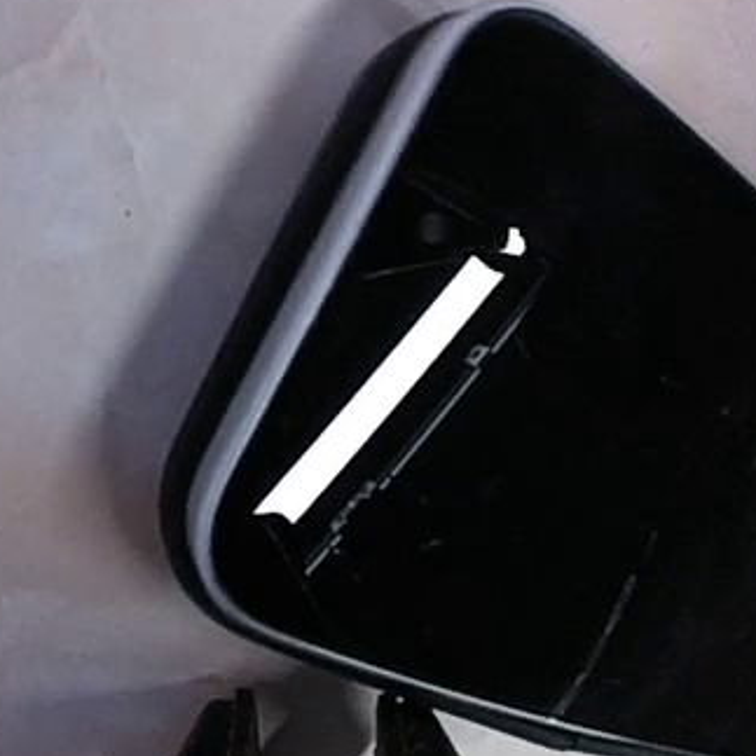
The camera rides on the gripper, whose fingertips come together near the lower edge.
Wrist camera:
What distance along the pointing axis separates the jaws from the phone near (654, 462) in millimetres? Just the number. 21
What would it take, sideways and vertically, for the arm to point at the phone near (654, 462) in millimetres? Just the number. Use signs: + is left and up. -45, 25
